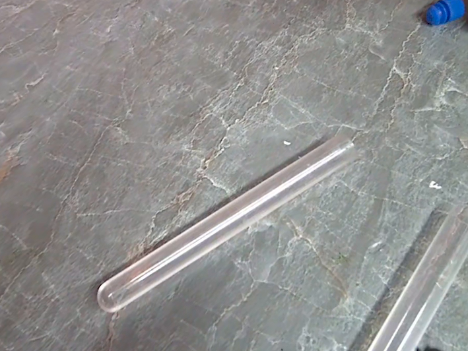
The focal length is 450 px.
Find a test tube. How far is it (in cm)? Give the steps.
Position in the image: (327, 156)
Edges: (99, 303), (351, 142)
Apparent size = sqrt((351 - 99)^2 + (303 - 142)^2) = 299 px
Physical size ≈ 15.7 cm
Depth = focal length * physical size / apparent size = 450 * 15.7 / 299 = 23.6 cm
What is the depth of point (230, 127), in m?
0.269
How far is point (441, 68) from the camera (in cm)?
28.6
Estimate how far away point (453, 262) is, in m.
0.213
